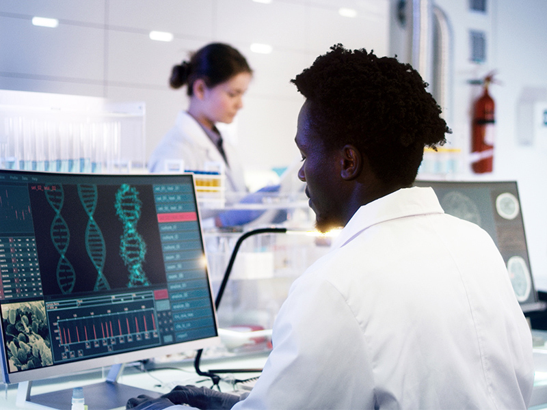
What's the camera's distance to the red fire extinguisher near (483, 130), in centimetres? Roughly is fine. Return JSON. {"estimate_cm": 405}
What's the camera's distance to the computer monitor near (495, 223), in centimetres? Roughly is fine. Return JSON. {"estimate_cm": 231}
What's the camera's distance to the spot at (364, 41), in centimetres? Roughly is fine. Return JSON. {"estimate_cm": 384}
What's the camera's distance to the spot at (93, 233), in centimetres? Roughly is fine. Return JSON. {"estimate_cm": 181}
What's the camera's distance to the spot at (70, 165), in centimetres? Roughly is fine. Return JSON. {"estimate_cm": 219}
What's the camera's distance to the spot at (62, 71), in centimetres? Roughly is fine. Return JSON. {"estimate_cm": 310}
